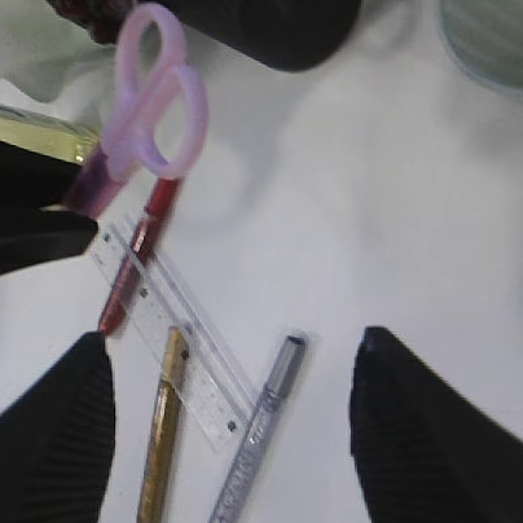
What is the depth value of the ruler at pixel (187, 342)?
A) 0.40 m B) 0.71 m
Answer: A) 0.40 m
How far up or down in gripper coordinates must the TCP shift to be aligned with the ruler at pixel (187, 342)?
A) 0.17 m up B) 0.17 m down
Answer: B) 0.17 m down
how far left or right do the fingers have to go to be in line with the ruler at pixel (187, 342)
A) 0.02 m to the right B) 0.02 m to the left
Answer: B) 0.02 m to the left
